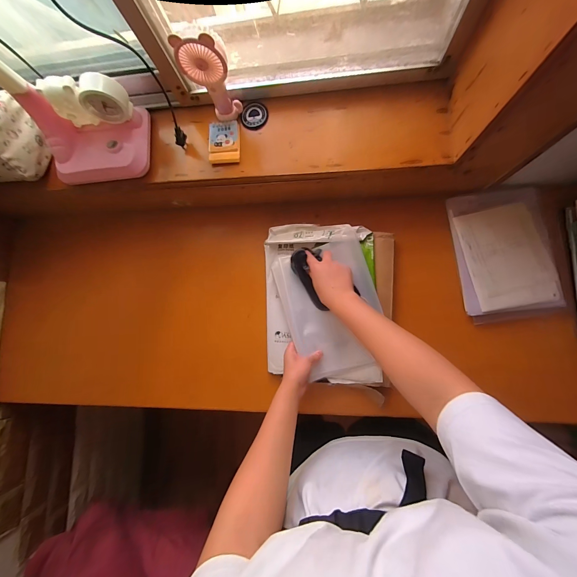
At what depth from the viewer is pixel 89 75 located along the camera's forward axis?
1.595 feet

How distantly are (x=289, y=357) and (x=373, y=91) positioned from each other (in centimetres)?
56.8

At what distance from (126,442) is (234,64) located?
1.418 meters

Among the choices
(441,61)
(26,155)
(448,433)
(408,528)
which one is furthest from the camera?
(26,155)

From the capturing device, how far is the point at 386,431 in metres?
0.681

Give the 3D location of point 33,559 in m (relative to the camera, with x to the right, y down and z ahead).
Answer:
(-0.732, 0.780, 0.774)

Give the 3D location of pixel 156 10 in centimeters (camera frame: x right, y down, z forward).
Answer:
(-20.7, -43.5, 42.1)

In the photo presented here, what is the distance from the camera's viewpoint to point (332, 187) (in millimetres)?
579

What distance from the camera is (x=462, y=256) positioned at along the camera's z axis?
585mm

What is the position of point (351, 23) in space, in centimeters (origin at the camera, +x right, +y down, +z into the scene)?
(14.3, -60.4, 61.5)

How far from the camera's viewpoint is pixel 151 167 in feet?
1.956

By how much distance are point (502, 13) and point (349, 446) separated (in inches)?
27.44

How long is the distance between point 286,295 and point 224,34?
47.1cm

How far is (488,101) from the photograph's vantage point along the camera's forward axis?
400 mm

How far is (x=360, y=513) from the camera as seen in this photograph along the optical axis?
33.7 centimetres

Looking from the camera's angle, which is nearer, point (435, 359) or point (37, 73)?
point (435, 359)

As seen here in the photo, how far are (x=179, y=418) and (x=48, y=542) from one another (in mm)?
581

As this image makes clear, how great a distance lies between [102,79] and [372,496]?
78.6 cm

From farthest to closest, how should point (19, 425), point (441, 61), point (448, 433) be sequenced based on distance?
point (19, 425)
point (441, 61)
point (448, 433)

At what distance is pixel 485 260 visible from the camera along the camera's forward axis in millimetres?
574

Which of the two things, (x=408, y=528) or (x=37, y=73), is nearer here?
(x=408, y=528)

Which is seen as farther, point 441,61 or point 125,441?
point 125,441

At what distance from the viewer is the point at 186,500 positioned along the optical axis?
4.065 feet
